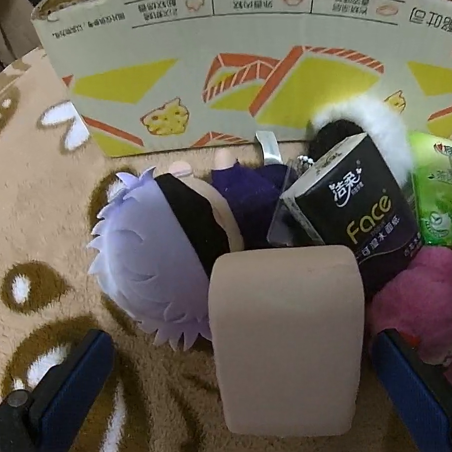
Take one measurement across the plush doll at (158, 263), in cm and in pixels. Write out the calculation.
Physical size: about 7.3 cm
Opposite edges: (138, 323), (191, 173)
Apparent size = sqrt((191 - 138)^2 + (323 - 173)^2) = 159 px
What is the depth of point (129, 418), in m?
0.139
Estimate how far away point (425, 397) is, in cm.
6.7
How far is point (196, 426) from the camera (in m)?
0.138
